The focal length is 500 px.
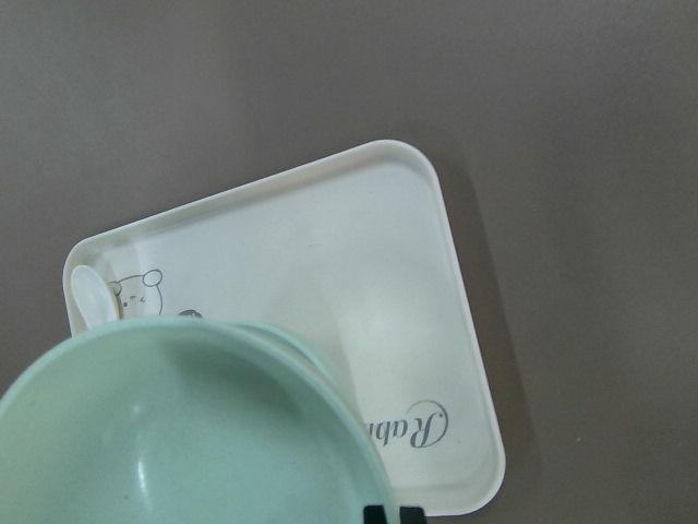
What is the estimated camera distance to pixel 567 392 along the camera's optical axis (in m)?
0.274

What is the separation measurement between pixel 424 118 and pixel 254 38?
0.445ft

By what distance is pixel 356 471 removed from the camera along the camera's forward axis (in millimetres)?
218

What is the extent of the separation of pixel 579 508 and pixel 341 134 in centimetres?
25.5

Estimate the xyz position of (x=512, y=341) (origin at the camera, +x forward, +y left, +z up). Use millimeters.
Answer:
(284, -91, -45)

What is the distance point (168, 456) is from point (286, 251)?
0.156 m

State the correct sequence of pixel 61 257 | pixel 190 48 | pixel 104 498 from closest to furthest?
pixel 104 498 → pixel 190 48 → pixel 61 257

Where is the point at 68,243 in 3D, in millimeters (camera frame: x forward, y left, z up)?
(413, 231, 13)

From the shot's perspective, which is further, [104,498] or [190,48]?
[190,48]

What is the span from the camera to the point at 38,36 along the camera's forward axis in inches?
16.65

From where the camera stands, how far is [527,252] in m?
0.280

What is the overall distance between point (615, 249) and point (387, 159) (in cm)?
13.5

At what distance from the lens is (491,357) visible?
28.8 cm

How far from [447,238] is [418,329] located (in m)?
0.057

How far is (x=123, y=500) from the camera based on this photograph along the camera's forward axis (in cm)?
20.8

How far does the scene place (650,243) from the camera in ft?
0.847

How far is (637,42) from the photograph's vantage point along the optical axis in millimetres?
259

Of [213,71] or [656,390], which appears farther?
[213,71]

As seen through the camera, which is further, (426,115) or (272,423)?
(426,115)

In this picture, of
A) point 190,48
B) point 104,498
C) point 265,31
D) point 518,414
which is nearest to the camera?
point 104,498

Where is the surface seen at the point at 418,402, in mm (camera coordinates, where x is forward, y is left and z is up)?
(303, -41, -85)

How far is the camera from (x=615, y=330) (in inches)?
10.42

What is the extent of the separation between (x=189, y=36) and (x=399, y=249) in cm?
22.1
